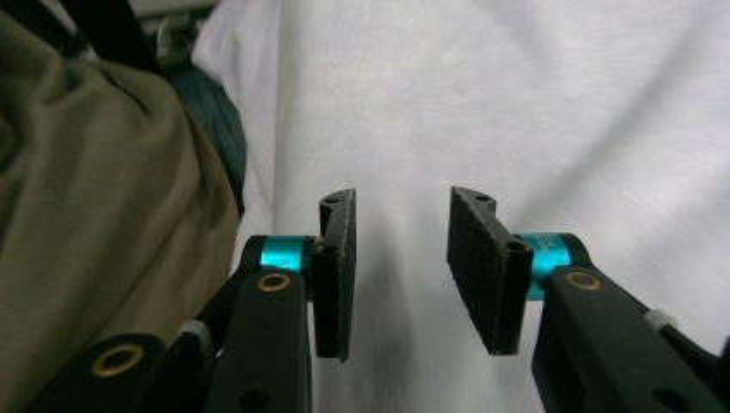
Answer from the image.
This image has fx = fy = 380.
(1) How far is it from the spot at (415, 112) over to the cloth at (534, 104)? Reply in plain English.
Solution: Straight-line distance, the spot at (415, 112) to the cloth at (534, 104): 47 mm.
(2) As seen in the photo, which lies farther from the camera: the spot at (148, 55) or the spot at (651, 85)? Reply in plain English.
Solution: In this photo, of the spot at (148, 55) and the spot at (651, 85), the more distant one is the spot at (148, 55).
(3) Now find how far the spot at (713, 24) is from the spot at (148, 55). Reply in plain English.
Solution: The spot at (148, 55) and the spot at (713, 24) sit about 463 mm from each other.
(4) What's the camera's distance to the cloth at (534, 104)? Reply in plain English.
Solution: The image puts the cloth at (534, 104) at a depth of 147 mm.
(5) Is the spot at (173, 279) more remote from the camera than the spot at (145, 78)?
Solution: no
